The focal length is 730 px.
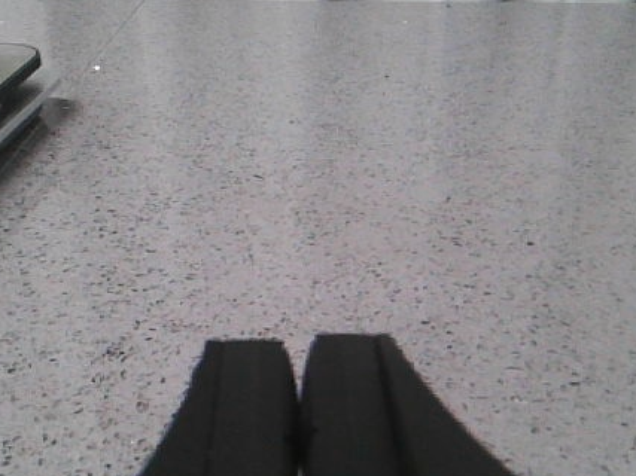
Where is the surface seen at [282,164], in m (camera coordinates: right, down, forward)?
(-0.018, -0.037, 0.363)

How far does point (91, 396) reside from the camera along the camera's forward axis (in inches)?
8.72

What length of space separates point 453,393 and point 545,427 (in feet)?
0.089

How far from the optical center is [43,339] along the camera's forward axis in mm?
242

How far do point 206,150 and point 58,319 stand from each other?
0.146 meters

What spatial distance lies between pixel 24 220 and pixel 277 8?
39.1cm

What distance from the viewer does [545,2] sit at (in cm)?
68.2

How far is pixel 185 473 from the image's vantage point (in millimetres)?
78

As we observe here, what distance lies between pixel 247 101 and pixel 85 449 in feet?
0.890

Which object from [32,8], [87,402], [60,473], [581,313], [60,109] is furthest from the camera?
[32,8]

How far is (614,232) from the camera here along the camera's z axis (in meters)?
0.316

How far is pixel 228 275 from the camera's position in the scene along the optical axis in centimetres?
27.7

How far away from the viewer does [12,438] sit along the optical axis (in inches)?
8.14

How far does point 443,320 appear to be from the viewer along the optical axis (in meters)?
0.259

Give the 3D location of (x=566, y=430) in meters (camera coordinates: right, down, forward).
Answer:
(0.071, 0.055, 0.218)

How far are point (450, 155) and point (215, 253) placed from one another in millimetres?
147

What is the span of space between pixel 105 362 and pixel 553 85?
0.350 metres

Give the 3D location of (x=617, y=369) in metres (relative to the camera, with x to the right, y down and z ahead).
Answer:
(0.094, 0.041, 0.242)

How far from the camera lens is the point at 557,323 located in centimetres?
26.1

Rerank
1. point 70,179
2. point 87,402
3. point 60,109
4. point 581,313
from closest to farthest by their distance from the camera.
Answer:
1. point 87,402
2. point 581,313
3. point 70,179
4. point 60,109

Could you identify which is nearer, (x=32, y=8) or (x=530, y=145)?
(x=530, y=145)

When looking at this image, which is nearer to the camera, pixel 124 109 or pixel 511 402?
pixel 511 402

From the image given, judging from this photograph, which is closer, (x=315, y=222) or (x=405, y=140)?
(x=315, y=222)
